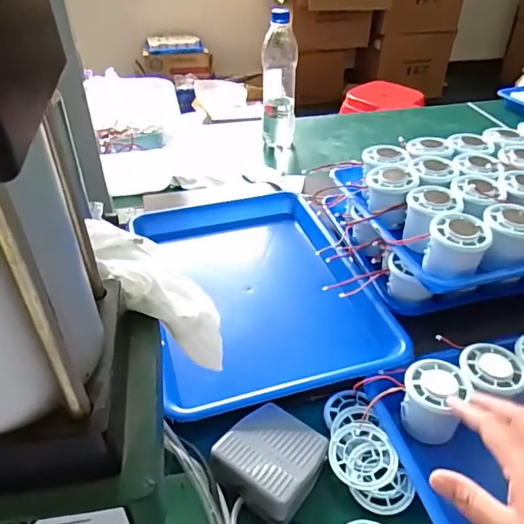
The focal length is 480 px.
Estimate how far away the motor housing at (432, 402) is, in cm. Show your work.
Endpoints: (435, 358), (435, 445)
Real size ≈ 7.8 cm
Size in pixels = 445 − 358 = 87 px
Distance from the camera = focal length × real size ÷ size in pixels = 480 × 7.8 ÷ 87 = 43.0 cm
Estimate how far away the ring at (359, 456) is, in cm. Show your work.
Endpoints: (327, 456), (398, 456)
Real size ≈ 6.0 cm
Size in pixels = 398 − 327 = 71 px
Distance from the camera = focal length × real size ÷ size in pixels = 480 × 6.0 ÷ 71 = 40.6 cm
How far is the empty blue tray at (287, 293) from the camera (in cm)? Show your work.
Endpoints: (163, 391), (412, 344)
Real size ≈ 29.8 cm
Size in pixels = √((412 − 163)² + (391 − 344)²) = 253 px
Distance from the camera = focal length × real size ÷ size in pixels = 480 × 29.8 ÷ 253 = 56.5 cm
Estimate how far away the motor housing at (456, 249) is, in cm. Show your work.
Endpoints: (427, 244), (491, 244)
Real size ≈ 6.2 cm
Size in pixels = 491 − 427 = 64 px
Distance from the camera = focal length × real size ÷ size in pixels = 480 × 6.2 ÷ 64 = 46.5 cm
